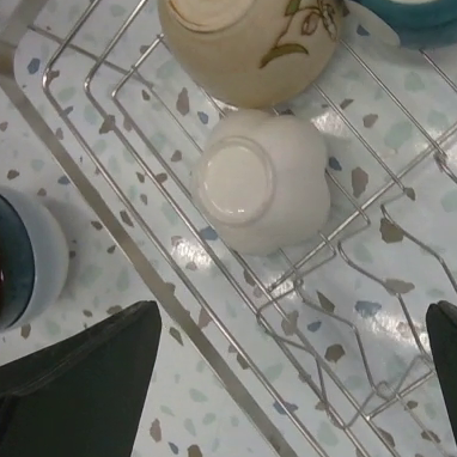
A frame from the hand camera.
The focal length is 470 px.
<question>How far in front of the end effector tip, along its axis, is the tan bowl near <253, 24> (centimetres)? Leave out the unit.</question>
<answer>17.4</answer>
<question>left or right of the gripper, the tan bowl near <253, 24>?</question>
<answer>left</answer>
